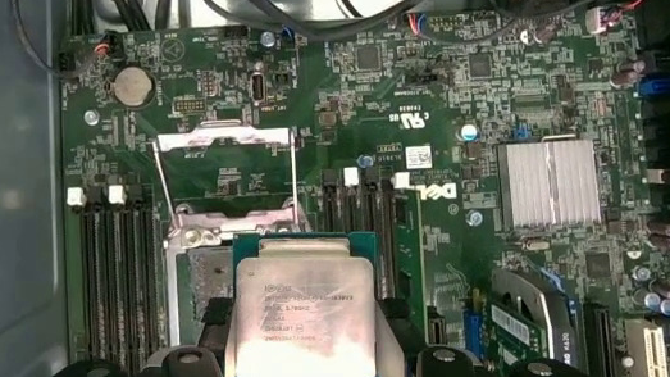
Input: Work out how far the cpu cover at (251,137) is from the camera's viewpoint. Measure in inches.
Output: Depth: 10.2 in.
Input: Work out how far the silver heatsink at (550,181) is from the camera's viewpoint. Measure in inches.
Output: Depth: 9.8 in.
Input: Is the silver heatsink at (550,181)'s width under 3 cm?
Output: No
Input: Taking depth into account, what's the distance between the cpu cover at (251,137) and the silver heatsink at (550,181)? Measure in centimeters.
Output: Around 14.9 cm, point to point.
